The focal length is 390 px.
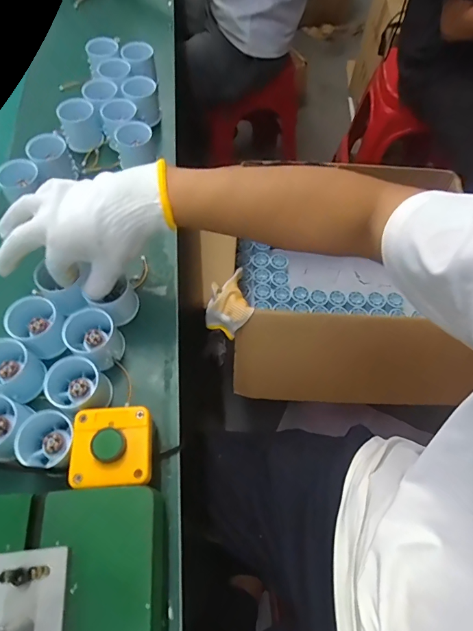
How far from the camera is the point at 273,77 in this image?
1160 mm

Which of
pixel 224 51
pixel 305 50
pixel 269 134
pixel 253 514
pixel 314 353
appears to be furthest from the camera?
pixel 305 50

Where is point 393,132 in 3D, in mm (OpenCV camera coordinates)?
(512, -597, 1276)

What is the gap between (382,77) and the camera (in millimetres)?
1234

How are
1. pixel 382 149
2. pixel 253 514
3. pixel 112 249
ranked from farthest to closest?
pixel 382 149 > pixel 253 514 > pixel 112 249

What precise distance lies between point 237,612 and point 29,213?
2.472 feet

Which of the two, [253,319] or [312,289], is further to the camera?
[312,289]

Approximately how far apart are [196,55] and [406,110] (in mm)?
638

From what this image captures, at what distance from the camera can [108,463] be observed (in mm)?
339

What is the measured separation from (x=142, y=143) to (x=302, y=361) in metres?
0.511

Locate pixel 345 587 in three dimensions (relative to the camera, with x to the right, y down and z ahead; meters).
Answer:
(0.121, 0.303, 0.435)

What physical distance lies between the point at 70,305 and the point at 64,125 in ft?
1.005

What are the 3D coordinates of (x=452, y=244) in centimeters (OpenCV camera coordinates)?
(16.0, -5.3, 29.0)

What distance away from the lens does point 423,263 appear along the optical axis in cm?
31.0

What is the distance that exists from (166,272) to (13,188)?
23.1cm

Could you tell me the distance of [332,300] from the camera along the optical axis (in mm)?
1172

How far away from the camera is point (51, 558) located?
0.959 feet

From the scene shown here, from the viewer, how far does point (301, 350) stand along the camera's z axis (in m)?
0.812

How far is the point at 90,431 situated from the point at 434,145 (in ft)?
3.814

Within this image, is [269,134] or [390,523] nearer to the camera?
[390,523]

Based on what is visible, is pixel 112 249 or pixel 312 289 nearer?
pixel 112 249

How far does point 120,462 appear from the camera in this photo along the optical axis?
34.1 centimetres

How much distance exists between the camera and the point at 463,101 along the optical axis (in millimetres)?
1039
